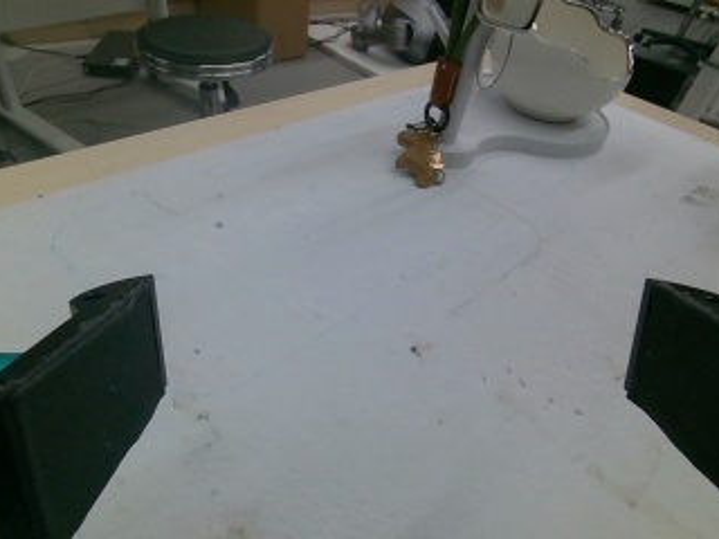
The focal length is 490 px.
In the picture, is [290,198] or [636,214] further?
[636,214]

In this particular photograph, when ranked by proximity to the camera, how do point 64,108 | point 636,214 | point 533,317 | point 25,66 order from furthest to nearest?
point 25,66 → point 64,108 → point 636,214 → point 533,317

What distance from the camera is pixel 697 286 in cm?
34.8

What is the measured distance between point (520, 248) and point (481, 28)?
0.167 metres

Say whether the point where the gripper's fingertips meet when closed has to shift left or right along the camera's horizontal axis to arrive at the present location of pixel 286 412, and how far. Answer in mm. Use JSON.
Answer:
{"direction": "left", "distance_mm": 41}

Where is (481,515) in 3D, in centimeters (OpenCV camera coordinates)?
(5.2, 10.4, 20.6)

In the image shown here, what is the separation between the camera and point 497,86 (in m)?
0.493

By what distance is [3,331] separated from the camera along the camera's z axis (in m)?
0.239

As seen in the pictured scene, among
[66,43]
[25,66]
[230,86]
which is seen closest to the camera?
[230,86]

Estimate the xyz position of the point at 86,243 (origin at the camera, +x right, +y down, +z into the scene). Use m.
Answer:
(-0.168, -0.016, 0.294)

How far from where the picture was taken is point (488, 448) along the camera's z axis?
0.755ft

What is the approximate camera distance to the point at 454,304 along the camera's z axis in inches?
11.77

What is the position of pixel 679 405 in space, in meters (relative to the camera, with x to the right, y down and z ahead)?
(0.054, 0.023, 0.084)

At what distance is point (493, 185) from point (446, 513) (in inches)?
11.07

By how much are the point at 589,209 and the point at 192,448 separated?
351 millimetres

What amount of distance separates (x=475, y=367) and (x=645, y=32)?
3374 millimetres

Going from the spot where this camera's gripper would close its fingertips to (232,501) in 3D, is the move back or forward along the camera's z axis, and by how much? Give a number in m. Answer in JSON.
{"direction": "forward", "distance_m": 0.082}

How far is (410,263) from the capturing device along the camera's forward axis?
1.056ft

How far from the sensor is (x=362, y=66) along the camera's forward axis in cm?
225.6

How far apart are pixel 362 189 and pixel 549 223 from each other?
5.78 inches

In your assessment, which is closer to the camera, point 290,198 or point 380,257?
point 380,257

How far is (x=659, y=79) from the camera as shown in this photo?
188.3 cm

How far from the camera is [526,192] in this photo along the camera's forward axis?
41.2 cm

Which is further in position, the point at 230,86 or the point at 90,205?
the point at 230,86

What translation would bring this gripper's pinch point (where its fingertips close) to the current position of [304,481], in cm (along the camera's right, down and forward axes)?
(-3.0, 8.3, 9.2)

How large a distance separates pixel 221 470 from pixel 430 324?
138 millimetres

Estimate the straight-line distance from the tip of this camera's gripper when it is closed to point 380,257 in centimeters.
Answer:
21.0
